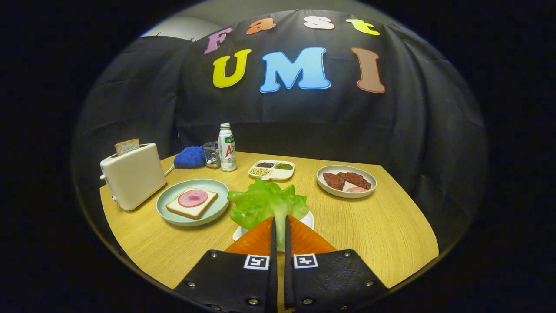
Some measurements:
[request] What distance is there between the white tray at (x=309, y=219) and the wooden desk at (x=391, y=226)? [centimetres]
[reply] Somewhere around 19.8 centimetres.
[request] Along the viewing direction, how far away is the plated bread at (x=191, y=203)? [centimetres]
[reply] I'd estimate 27.9 centimetres.
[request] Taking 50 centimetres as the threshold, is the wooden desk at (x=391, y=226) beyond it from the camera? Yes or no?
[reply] no
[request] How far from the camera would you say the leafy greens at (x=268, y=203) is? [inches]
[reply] That's 6.6 inches.
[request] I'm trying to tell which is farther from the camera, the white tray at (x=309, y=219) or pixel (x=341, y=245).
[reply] The white tray at (x=309, y=219), by depth.
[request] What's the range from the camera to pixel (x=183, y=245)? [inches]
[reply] I'd say 6.5 inches.
